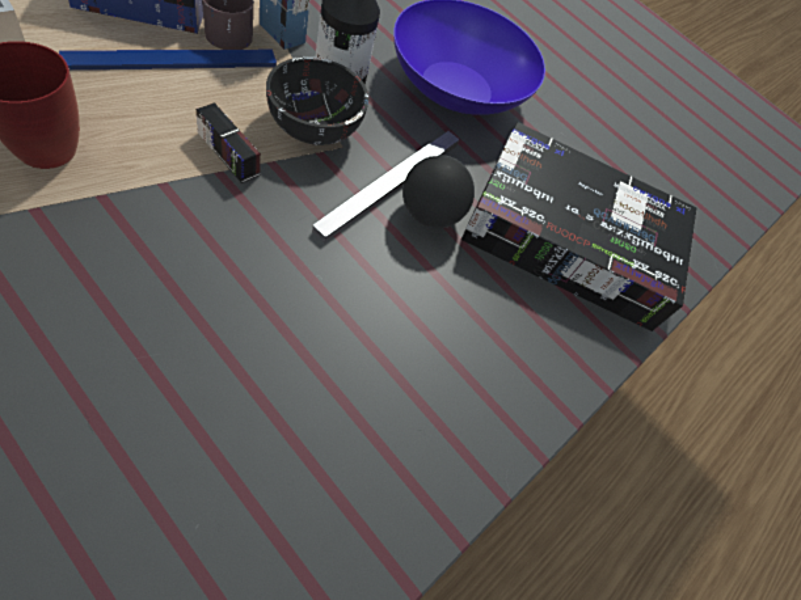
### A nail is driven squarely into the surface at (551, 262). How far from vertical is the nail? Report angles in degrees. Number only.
90

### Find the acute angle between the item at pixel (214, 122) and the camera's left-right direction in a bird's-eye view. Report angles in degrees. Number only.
49

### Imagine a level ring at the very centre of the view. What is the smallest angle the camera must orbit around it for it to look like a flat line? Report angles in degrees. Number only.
57

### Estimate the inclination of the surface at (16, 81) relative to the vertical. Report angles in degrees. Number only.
5

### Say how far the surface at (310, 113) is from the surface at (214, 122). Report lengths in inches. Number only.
4.2

